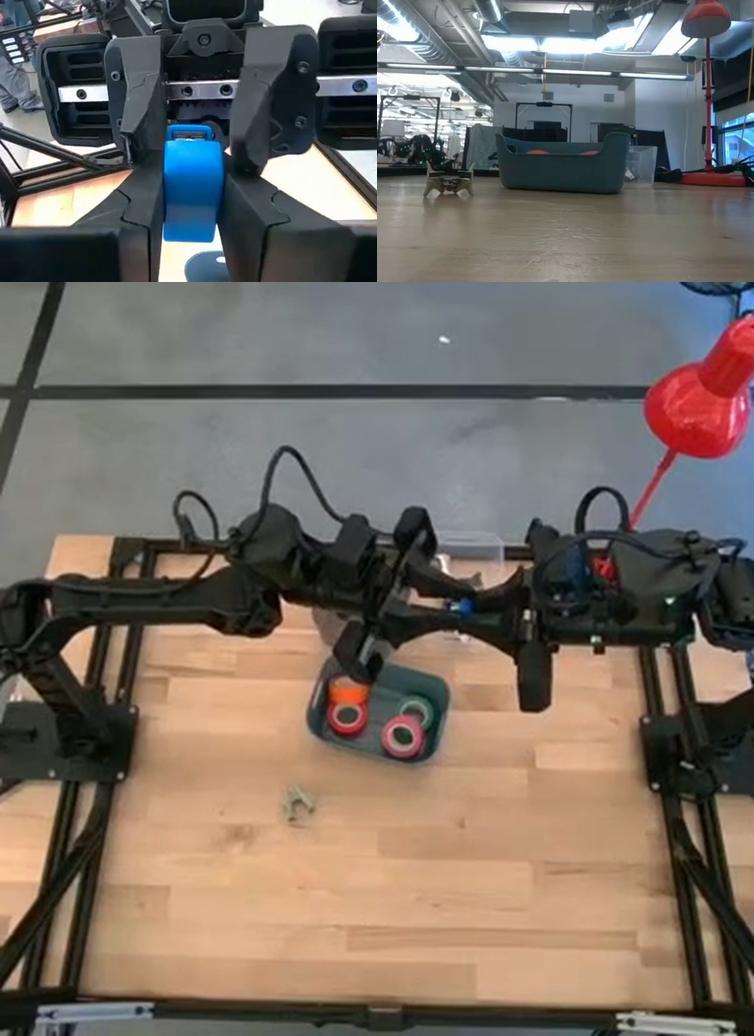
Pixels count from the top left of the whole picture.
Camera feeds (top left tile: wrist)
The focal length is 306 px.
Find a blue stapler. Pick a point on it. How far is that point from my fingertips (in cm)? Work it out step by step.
Where the fingertips would meet: pixel (190, 165), depth ≈ 10.9 cm
Blue stapler: pixel (192, 183), depth ≈ 8.7 cm
Forward = object depth − fingertip depth = 8.7 − 10.9 = -2.2 cm
Right of the fingertips ≈ -0.1 cm
Down from the fingertips ≈ 0.2 cm
Total distance = √(forward² + right² + down²) = √((-2.2)² + (-0.1)² + 0.2²) = 2.2 cm
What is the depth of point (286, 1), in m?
3.981
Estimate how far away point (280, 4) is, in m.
3.957
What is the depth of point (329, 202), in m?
0.579
